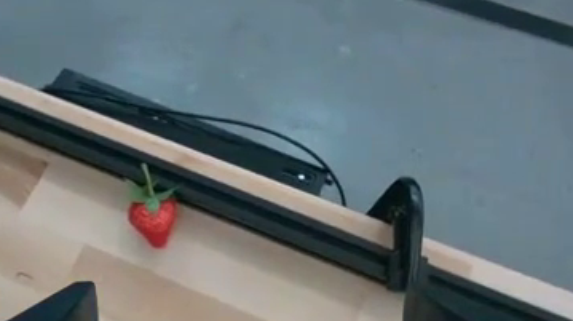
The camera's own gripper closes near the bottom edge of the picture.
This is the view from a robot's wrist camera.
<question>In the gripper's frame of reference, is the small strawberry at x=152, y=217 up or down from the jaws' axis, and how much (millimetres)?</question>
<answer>Down: 65 millimetres.</answer>
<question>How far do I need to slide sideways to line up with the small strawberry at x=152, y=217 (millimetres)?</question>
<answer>Left: 54 millimetres.</answer>
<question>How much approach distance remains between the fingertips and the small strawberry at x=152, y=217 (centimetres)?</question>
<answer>Approximately 22.4 centimetres.</answer>
